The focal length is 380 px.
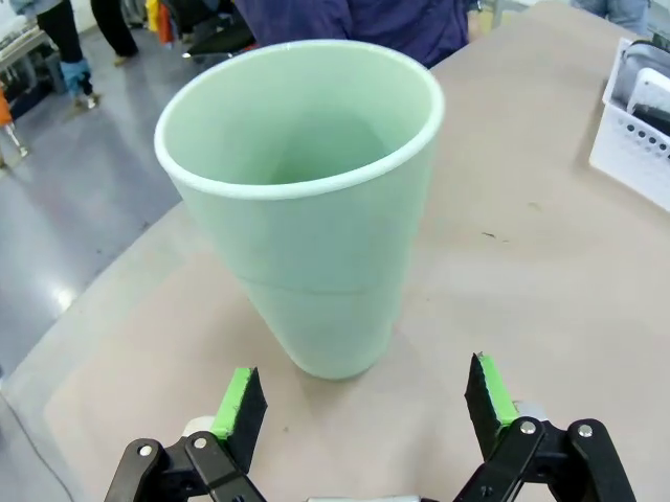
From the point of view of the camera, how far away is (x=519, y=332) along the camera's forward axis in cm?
22.0

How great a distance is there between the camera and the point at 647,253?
0.802ft

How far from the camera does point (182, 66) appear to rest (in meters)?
2.362

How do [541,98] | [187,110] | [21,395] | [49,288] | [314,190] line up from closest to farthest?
[314,190] < [187,110] < [541,98] < [21,395] < [49,288]

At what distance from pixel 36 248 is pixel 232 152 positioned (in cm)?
189.7

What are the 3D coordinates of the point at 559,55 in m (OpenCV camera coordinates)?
(0.351, -0.314, 0.461)

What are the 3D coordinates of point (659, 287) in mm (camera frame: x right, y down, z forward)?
(262, 24, 225)

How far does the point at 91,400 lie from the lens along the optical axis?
20.7cm

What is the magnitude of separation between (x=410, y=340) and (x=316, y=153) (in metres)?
0.126

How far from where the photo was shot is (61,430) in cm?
19.3

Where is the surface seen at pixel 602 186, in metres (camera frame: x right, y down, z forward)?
(0.252, -0.066, 0.291)

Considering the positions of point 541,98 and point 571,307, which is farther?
point 541,98

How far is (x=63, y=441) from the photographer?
0.188m

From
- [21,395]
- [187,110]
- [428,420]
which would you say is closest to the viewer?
[187,110]

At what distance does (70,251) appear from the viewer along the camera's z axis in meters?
1.391

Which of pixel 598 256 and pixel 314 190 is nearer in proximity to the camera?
pixel 314 190

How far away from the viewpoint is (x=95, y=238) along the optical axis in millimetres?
1420

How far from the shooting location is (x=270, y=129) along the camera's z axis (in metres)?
0.148

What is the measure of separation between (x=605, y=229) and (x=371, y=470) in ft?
0.862

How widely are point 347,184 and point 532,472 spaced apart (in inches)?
3.93

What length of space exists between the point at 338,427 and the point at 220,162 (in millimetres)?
150

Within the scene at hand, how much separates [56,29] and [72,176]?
1.204 meters

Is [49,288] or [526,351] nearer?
[526,351]
